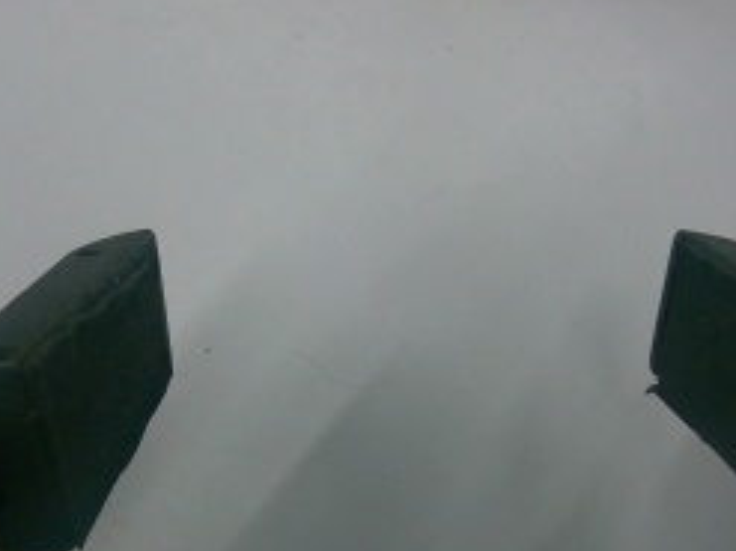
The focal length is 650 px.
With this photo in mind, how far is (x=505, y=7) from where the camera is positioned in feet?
0.61

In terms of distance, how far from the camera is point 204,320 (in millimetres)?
142

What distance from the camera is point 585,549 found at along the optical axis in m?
0.11

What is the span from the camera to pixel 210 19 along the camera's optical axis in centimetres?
20.0

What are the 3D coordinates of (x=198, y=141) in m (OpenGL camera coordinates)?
(-0.045, 0.035, -0.172)

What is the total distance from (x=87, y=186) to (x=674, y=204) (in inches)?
5.61

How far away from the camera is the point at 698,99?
15.9 cm

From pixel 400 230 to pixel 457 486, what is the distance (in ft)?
0.19

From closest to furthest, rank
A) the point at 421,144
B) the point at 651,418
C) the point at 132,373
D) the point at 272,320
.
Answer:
the point at 132,373 < the point at 651,418 < the point at 272,320 < the point at 421,144

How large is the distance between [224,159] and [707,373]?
0.12 meters

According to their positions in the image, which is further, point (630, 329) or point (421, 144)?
point (421, 144)

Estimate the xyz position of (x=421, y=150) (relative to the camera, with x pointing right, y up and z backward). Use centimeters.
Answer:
(1.3, 3.1, -16.1)

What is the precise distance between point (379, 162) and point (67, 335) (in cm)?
10.0

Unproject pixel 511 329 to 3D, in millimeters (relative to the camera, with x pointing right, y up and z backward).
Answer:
(29, -11, -131)

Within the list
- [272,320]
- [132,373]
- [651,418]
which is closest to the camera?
[132,373]

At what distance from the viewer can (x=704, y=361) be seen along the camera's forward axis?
0.291 ft

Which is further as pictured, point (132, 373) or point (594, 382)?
point (594, 382)

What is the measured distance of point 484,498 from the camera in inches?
4.48

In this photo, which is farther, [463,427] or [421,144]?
[421,144]

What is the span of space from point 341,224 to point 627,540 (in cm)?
8.7

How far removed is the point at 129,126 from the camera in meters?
0.18

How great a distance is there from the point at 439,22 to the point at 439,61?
17 millimetres

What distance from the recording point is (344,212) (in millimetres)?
153
